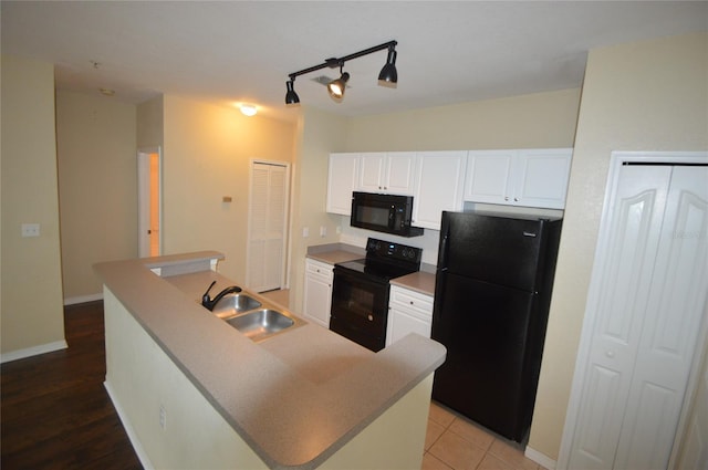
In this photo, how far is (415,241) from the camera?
3.50 metres

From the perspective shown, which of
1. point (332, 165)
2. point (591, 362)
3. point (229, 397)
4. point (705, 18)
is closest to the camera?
point (229, 397)

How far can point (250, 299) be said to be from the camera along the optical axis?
2.27 m

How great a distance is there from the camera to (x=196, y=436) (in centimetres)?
130

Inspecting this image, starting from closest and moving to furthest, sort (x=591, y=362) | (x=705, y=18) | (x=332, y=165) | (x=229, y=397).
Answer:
1. (x=229, y=397)
2. (x=705, y=18)
3. (x=591, y=362)
4. (x=332, y=165)

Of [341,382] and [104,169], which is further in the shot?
[104,169]

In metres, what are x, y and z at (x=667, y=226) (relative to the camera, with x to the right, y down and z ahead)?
(1.67, -0.05, 1.72)

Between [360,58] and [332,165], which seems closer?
[360,58]

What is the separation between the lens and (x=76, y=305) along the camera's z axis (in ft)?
13.6

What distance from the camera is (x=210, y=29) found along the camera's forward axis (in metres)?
1.89

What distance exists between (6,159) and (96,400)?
2118 millimetres

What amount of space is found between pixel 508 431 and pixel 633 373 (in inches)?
35.9

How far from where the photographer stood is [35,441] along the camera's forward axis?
2.04 meters

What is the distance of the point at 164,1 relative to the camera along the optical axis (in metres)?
1.63

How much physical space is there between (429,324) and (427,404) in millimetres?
1457

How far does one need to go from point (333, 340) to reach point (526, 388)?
1.55 meters

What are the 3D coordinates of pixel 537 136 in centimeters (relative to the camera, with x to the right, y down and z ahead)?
(155, -84, 273)

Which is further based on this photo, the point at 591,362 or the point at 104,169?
the point at 104,169

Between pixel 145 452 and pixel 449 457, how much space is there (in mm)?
1907

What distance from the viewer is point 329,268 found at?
3.61 metres

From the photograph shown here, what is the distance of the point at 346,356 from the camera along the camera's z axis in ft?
5.15

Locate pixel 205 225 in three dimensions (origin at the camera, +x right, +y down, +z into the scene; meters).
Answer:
(-1.88, -0.13, 4.07)

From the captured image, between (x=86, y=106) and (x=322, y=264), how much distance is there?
347 cm
